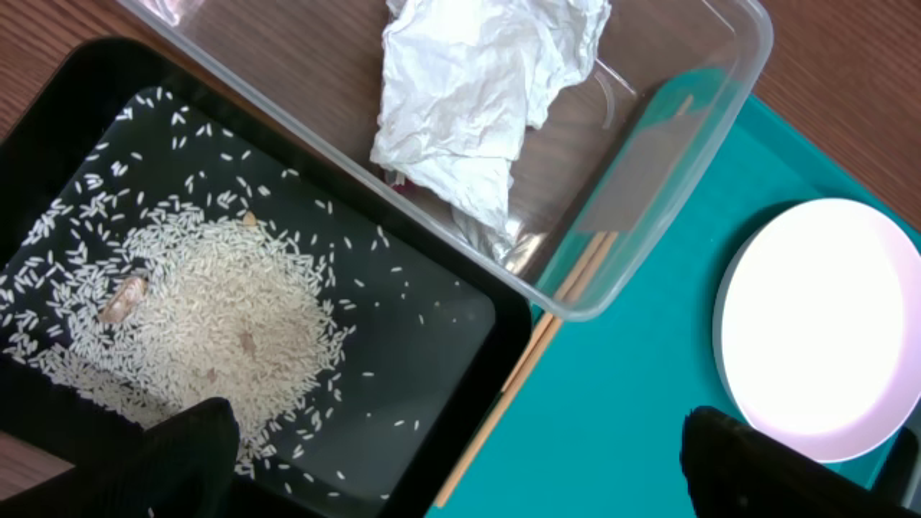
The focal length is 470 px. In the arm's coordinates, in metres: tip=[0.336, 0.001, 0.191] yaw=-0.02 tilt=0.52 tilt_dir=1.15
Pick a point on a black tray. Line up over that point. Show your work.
Black tray: at (439, 366)
Spot straight below the gripper: (392, 319)
Error right in the picture ≈ 0.029 m
Error up in the picture ≈ -0.029 m
Picture right, in the arm's axes = (cos(yaw), sin(yaw)) = (cos(-0.02), sin(-0.02)) = (1.000, -0.020)
Picture up, in the arm's axes = (-sin(yaw), cos(yaw)) = (0.020, 1.000)
Move = error right × picture right + error up × picture up = 0.029 × (1.000, -0.020) + (-0.029) × (0.020, 1.000) = (0.028, -0.030) m
Goal = tip + move = (0.336, 0.001) + (0.028, -0.030) = (0.364, -0.029) m
Distance to move = √(0.028² + (-0.030)²) = 0.041 m
Lined up already (within 0.02 m)? 0.041 ≥ 0.02, so no
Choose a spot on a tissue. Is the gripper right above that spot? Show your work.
Tissue: at (484, 56)
Spot straight below the gripper: (392, 319)
Error right in the picture ≈ 0.043 m
Error up in the picture ≈ 0.146 m
Picture right, in the arm's axes = (cos(yaw), sin(yaw)) = (cos(-0.02), sin(-0.02)) = (1.000, -0.020)
Picture up, in the arm's axes = (-sin(yaw), cos(yaw)) = (0.020, 1.000)
Move = error right × picture right + error up × picture up = 0.043 × (1.000, -0.020) + 0.146 × (0.020, 1.000) = (0.046, 0.145) m
Goal = tip + move = (0.336, 0.001) + (0.046, 0.145) = (0.382, 0.146) m
Distance to move = √(0.046² + 0.145²) = 0.152 m
Lined up (within 0.02 m)? 0.152 ≥ 0.02, so no
